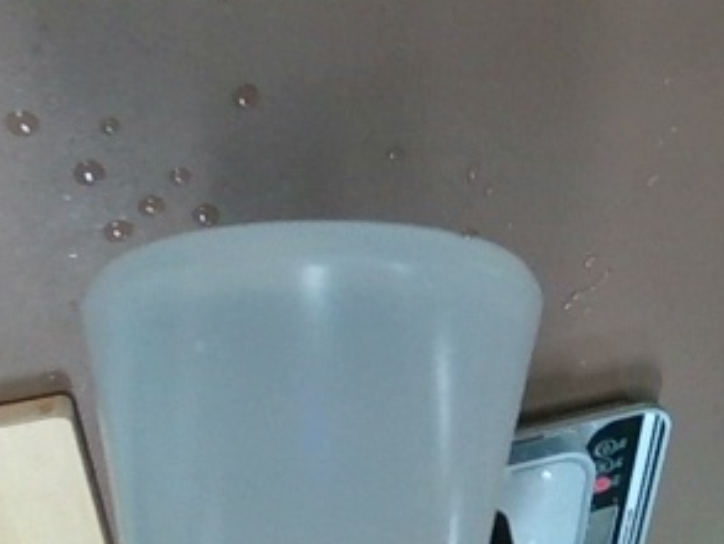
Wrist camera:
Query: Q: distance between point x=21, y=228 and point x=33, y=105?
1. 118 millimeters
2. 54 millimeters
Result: 2
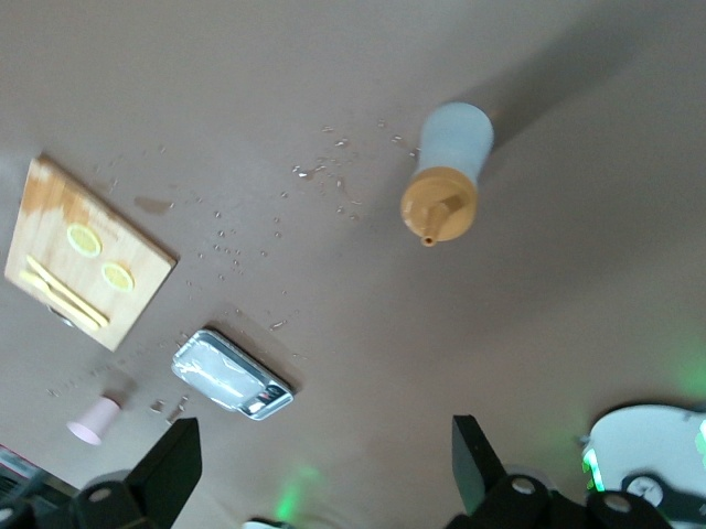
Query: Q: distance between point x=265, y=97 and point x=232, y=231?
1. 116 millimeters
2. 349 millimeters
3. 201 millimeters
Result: 3
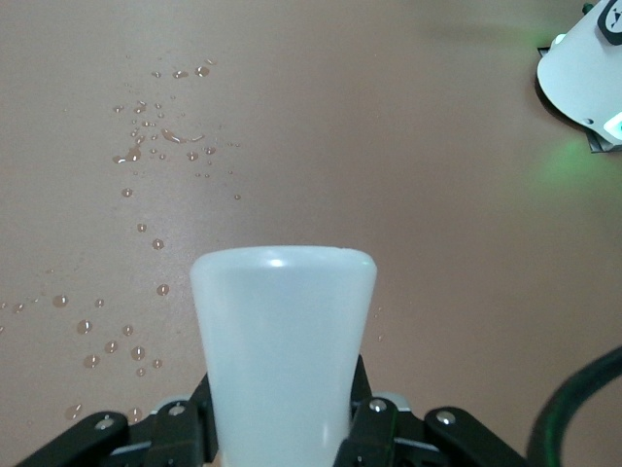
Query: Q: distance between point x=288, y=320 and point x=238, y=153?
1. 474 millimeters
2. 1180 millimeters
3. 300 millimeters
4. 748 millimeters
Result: 3
